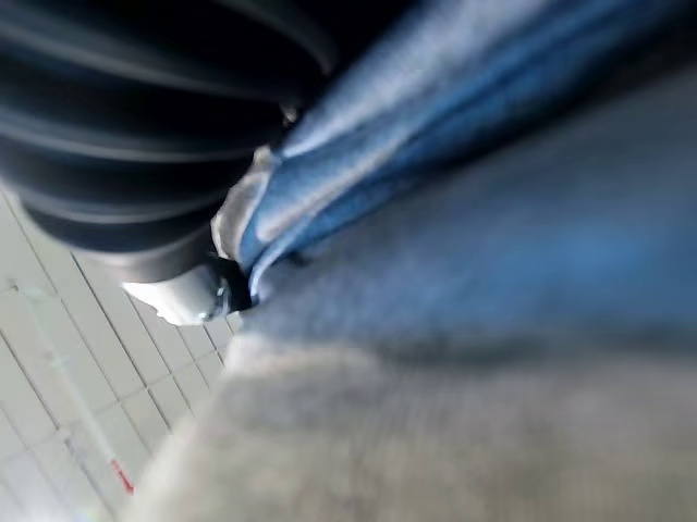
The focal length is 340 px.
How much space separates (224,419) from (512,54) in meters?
0.101

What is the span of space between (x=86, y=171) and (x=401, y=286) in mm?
71

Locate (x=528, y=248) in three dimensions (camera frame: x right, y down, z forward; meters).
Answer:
(0.040, -0.006, 0.070)

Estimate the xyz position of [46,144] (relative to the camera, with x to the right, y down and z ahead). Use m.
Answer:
(-0.053, -0.025, 0.063)

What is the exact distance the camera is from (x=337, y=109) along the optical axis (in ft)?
0.264

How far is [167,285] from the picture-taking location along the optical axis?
0.118 meters

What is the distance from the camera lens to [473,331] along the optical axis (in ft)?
0.230

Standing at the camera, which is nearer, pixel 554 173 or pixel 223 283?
pixel 554 173

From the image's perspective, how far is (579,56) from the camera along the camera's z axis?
0.069 meters

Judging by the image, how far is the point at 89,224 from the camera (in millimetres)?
86

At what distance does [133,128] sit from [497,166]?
0.251 feet

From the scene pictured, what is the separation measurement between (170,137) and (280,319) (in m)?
0.052

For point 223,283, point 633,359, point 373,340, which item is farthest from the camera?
point 223,283

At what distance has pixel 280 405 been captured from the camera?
8.0 centimetres

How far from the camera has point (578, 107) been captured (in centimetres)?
7.4

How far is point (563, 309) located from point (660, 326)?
0.014 meters

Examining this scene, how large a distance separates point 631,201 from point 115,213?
0.103 m

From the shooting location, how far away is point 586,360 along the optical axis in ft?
0.190

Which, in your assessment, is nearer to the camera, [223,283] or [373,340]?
[373,340]

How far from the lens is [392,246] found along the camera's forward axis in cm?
8.9

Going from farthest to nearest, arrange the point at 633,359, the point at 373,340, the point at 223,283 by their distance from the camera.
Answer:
the point at 223,283 → the point at 373,340 → the point at 633,359

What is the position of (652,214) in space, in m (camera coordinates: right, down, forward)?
(0.061, -0.012, 0.065)

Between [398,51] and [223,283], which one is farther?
[223,283]
